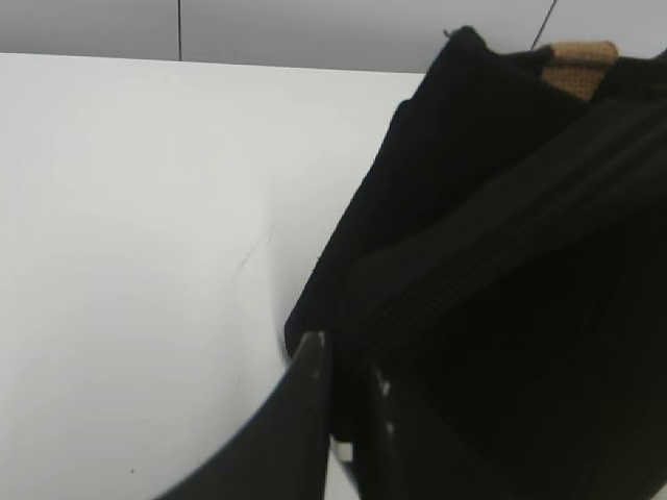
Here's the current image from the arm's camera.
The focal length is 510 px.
Q: Pixel (117, 309) and pixel (76, 449): which one is nearer to the camera?
A: pixel (76, 449)
